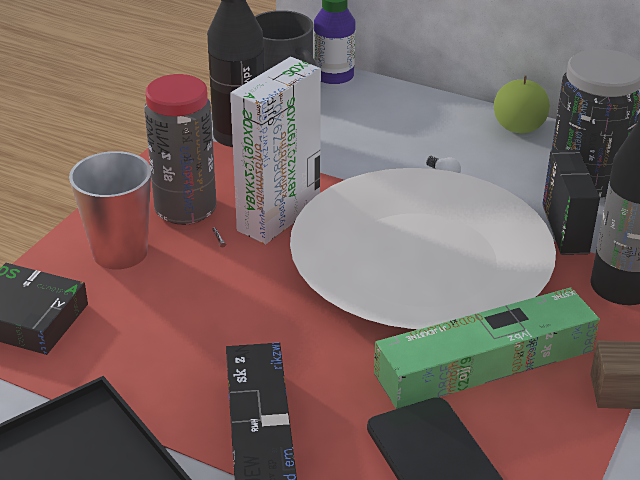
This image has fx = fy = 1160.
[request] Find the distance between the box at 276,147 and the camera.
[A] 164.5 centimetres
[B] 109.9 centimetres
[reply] [B]
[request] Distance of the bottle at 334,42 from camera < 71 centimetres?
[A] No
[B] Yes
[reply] [A]
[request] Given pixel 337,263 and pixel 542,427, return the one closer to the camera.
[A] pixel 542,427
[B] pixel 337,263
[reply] [A]
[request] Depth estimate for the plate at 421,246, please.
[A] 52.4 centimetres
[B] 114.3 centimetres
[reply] [B]
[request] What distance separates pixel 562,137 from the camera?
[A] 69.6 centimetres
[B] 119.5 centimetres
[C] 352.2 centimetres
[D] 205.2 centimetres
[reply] [B]
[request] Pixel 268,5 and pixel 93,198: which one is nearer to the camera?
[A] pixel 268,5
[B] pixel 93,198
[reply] [B]
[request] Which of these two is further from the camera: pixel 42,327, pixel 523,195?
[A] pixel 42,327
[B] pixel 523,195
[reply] [B]
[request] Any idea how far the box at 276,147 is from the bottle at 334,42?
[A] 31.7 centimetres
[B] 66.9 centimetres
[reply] [A]
